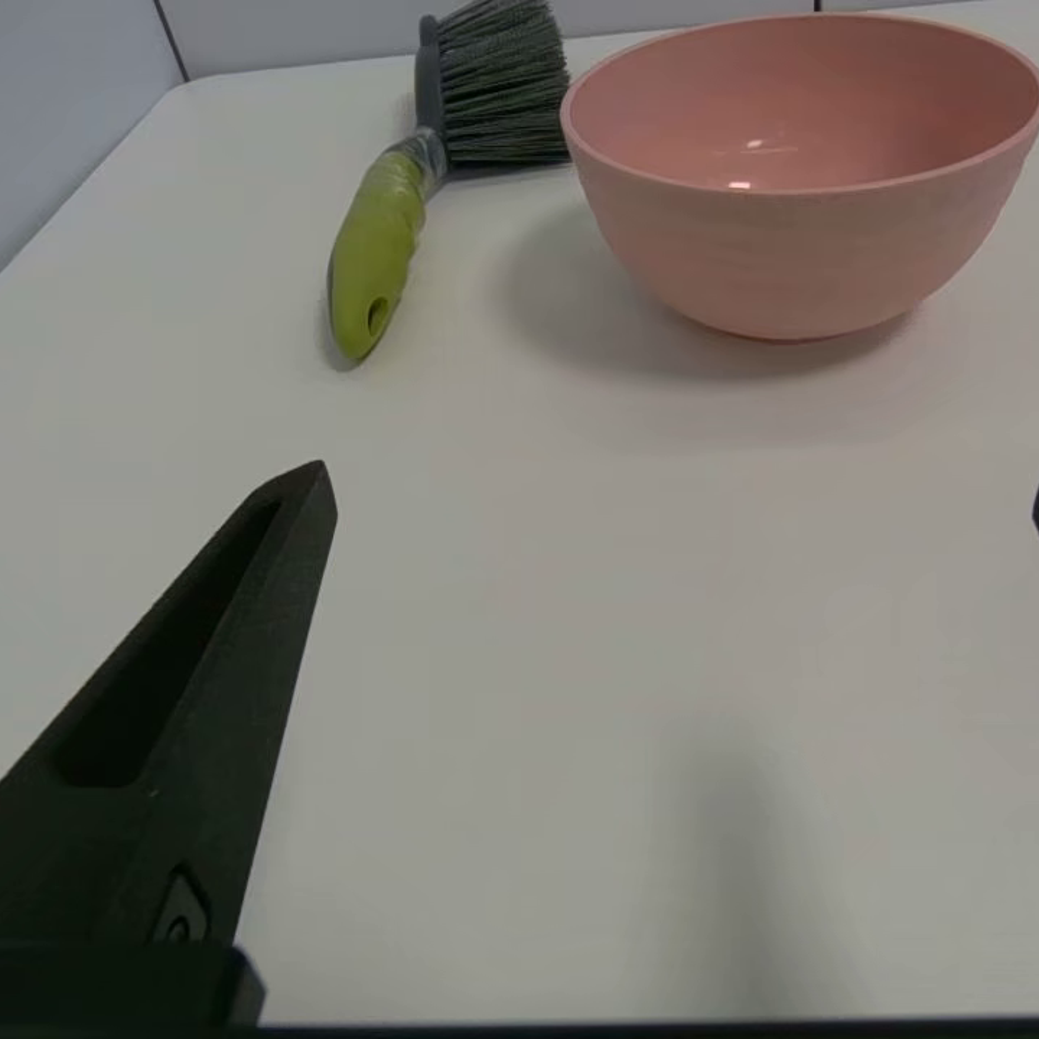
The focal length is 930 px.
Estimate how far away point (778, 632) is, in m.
0.229
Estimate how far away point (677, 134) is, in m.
0.347
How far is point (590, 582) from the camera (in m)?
0.248
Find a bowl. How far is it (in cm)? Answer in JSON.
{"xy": [803, 142], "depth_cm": 35.6}
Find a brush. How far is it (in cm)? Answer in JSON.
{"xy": [488, 59], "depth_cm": 43.6}
